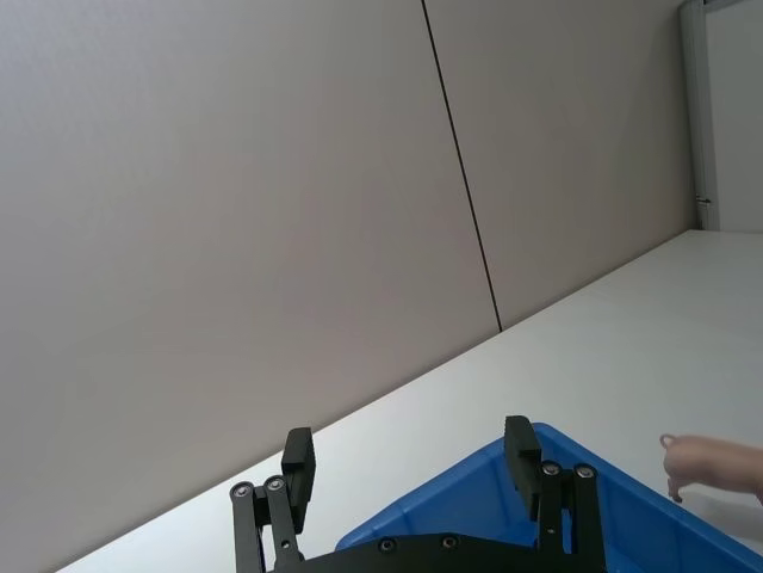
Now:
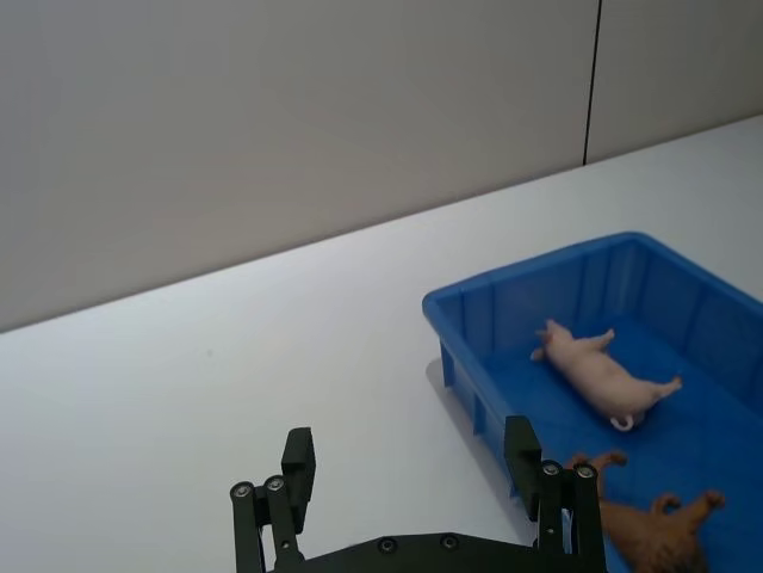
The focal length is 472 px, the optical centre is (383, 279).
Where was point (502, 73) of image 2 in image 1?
[400, 273]
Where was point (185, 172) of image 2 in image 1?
[99, 435]
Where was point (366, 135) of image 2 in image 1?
[282, 356]
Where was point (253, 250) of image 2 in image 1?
[182, 494]
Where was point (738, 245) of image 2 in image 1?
[651, 395]
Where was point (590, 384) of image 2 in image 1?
out of view
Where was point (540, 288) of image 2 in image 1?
[456, 507]
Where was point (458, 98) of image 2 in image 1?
[364, 303]
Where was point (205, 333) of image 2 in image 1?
out of view
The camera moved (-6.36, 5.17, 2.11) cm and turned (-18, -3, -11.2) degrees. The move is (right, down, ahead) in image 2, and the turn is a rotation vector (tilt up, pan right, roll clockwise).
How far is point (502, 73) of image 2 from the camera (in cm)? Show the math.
In image 1: (400, 273)
Lens distortion: small
With the camera's turn undone = (400, 273) rotated by (18, 3, 11.2) degrees = (442, 126)
Shift in x = 442 - 502 = -60 px
Pixels from centre = 442 - 383 = 59 px
Depth = (focal length · move right - pixels from centre · move ahead) / shift = (472 · (-6.36) - 59 · 2.11) / (-60) = (-3001.92 - 124.49) / (-60) = -3126.41 / (-60) = 52.1 cm
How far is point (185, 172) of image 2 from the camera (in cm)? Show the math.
In image 1: (99, 435)
Lens distortion: small
With the camera's turn undone = (99, 435) rotated by (18, 3, 11.2) degrees = (131, 229)
Shift in y = 229 - 172 = 57 px
Pixels from centre = 229 - 279 = -50 px
Depth = (focal length · move down - pixels from centre · move ahead) / shift = (472 · 5.17 - (-50) · 2.11) / 57 = (2440.24 - (-105.5)) / 57 = 2545.74 / 57 = 44.7 cm
